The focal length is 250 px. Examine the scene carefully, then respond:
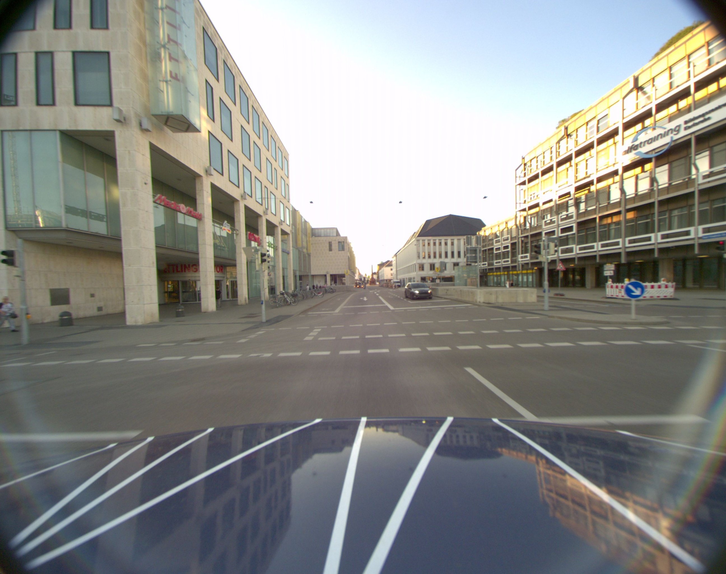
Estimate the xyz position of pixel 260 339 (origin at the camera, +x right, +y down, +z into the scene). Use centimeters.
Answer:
(-359, 170, 879)

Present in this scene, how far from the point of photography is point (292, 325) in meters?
11.6

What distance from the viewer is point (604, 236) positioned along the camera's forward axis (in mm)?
32165

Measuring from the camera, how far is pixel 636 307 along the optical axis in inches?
551

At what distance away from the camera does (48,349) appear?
27.3 feet

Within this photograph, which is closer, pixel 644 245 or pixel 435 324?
pixel 435 324

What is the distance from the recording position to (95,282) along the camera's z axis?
15.8 metres

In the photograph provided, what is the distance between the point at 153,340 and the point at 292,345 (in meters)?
5.76

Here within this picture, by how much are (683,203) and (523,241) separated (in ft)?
66.4

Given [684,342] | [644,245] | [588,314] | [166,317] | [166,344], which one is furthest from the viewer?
[644,245]

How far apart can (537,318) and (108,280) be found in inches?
972

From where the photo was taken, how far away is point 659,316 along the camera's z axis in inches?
414

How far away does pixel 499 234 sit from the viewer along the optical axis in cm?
5099

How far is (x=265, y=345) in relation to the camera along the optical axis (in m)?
7.84

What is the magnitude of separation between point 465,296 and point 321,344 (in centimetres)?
1301

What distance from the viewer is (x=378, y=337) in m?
8.15

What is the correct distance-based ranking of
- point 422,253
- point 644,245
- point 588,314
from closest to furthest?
1. point 588,314
2. point 644,245
3. point 422,253

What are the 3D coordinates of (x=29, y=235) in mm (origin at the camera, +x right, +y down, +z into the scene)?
(-15877, -2554, 12083)

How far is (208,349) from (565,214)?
4319 cm

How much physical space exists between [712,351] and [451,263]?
64.6 m

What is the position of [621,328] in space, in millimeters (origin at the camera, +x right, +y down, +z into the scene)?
(8140, 1225, 8062)

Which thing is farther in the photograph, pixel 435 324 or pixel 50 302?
pixel 50 302
